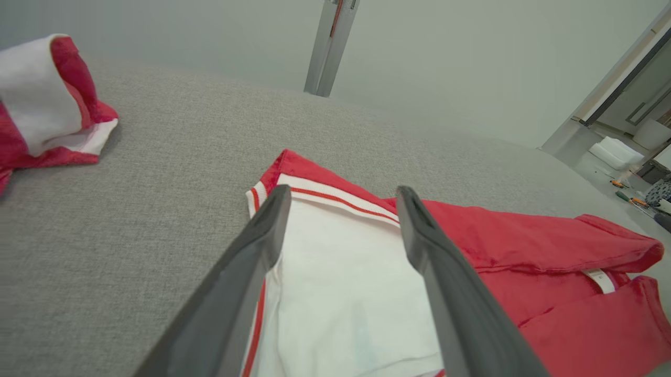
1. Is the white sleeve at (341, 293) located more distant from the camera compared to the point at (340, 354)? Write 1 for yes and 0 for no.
1
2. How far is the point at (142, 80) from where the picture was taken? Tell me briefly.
The point at (142, 80) is at a depth of 28.2 centimeters.
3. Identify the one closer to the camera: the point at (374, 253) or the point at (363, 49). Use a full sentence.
In this photo, of the point at (374, 253) and the point at (363, 49), the one closer to the camera is the point at (374, 253).
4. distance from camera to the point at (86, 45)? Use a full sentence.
The distance between the lens and the point at (86, 45) is 53.1 centimeters.
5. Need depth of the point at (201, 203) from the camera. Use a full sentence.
The photo places the point at (201, 203) at a depth of 18.4 centimeters.
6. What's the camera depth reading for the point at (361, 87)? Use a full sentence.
The photo places the point at (361, 87) at a depth of 73.2 centimeters.
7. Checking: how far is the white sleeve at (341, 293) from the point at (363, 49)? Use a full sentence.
The white sleeve at (341, 293) and the point at (363, 49) are 65.2 centimeters apart.
